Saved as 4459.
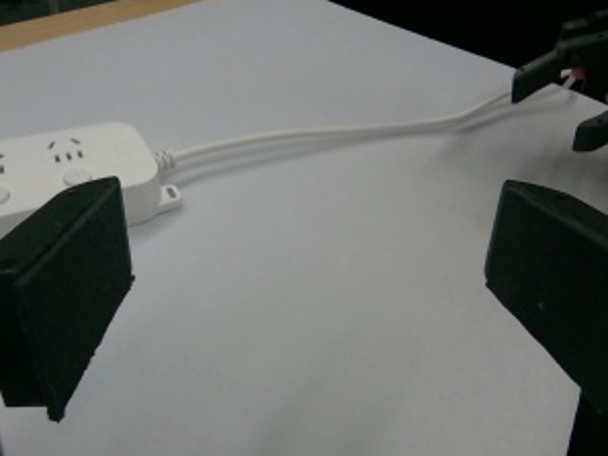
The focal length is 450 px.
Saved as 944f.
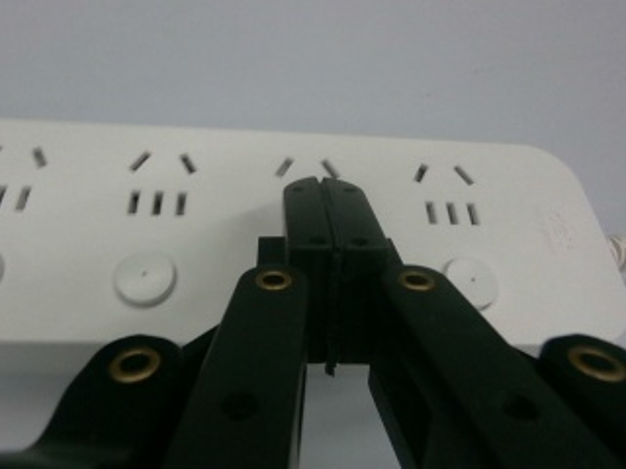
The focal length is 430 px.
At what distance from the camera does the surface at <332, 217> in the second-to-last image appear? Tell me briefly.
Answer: Approximately 11.9 in.
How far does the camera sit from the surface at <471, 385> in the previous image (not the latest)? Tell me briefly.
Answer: Estimated at 9.0 in.
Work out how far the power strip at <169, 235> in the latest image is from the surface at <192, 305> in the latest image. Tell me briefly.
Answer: The distance is about 0.8 in.
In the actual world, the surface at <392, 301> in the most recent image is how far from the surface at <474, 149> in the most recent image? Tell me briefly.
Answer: Best guess: 3.5 in.
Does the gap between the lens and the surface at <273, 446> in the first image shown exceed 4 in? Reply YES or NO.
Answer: YES
